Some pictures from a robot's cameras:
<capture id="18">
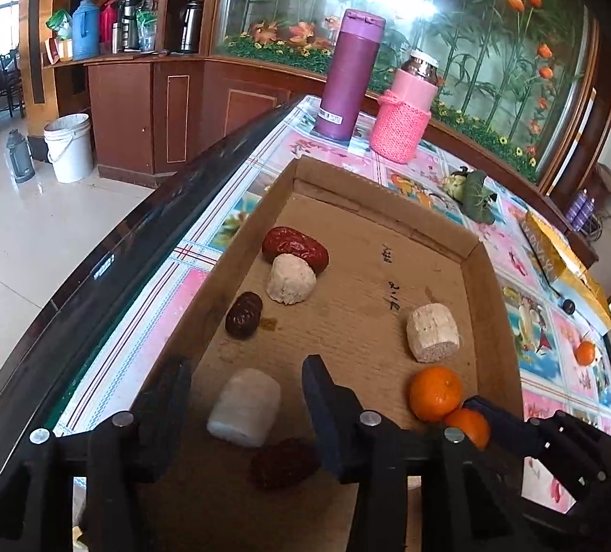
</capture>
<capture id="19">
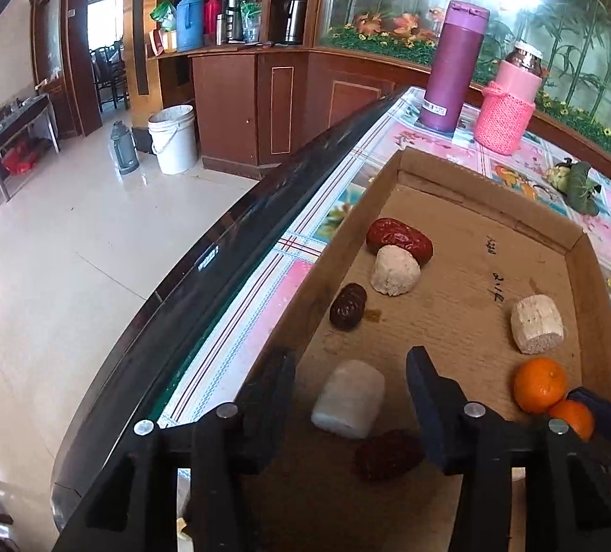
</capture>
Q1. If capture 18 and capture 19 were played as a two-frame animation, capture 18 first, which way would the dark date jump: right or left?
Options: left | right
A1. right

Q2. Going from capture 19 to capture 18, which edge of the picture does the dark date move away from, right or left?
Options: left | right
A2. right

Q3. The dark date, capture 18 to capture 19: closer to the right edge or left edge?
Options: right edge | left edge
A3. right edge

